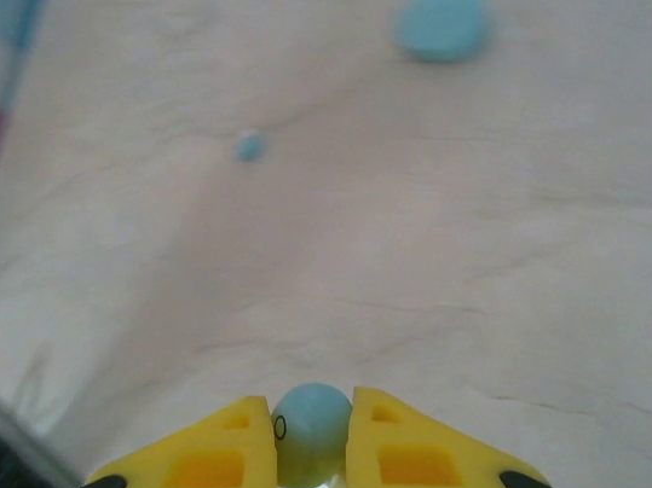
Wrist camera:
The distance from the camera to the spot at pixel (420, 216) is 32.9cm.
The distance from the camera to the spot at pixel (290, 318) is 36.4cm.
The distance from the camera to the spot at pixel (420, 476) is 7.2cm.
The distance from the camera to the spot at pixel (557, 308) is 28.4cm.
The distance from the camera to the spot at pixel (316, 278) is 35.9cm.
